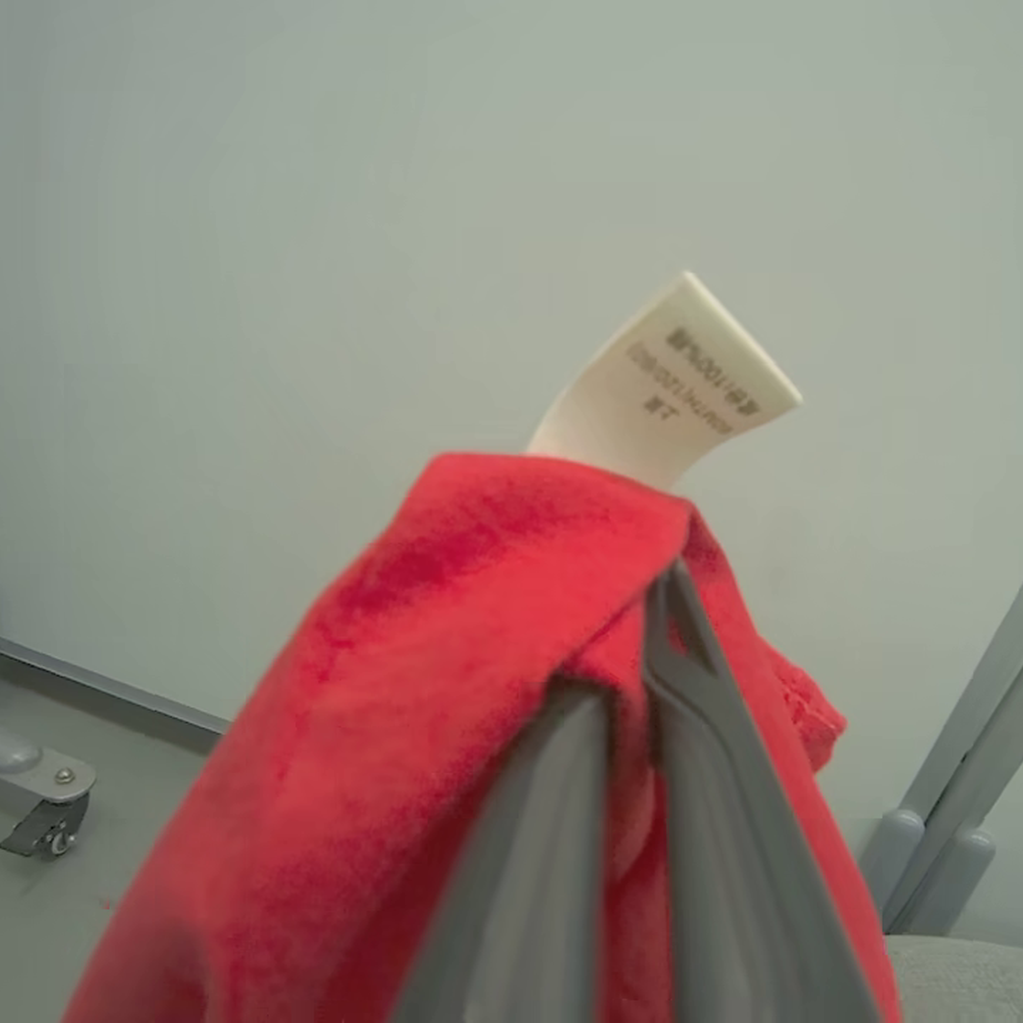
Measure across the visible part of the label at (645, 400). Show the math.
Real size: about 2.4 cm
Opposite edges: (600, 350), (698, 459)
Size in pixels = sqrt((698 - 600)^2 + (459 - 350)^2) = 147 px
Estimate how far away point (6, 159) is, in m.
0.566
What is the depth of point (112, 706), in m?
0.801
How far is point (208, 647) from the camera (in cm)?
70.4
